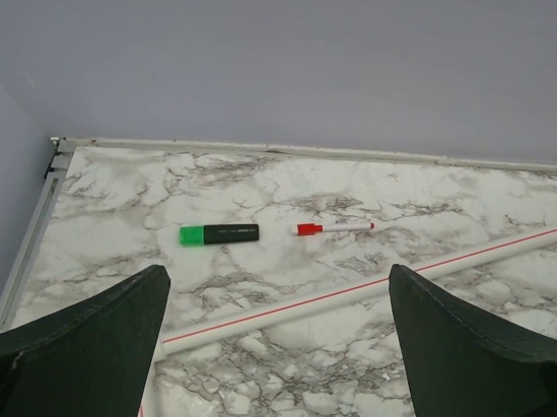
For the log: distance between the point at (431, 223) and the point at (456, 45)?
A) 23 cm
B) 43 cm
A

From where the camera sits, does the point at (428, 145) lie nearer than the point at (456, 45)?
A) Yes
B) No
B

I'd like the distance from the camera to the point at (35, 82).
A) 104 cm
B) 55 cm
B

Would the point at (109, 49) be more than 20 cm from the camera in this shot?
A) Yes
B) No
A

The point at (431, 223) — depth?
A) 36 cm
B) 24 cm
C) 54 cm
D) 82 cm
C

Not the pixel distance, the real one: how far is the point at (223, 307) from the point at (109, 49)?
A) 34 cm
B) 23 cm
C) 10 cm
D) 15 cm
A

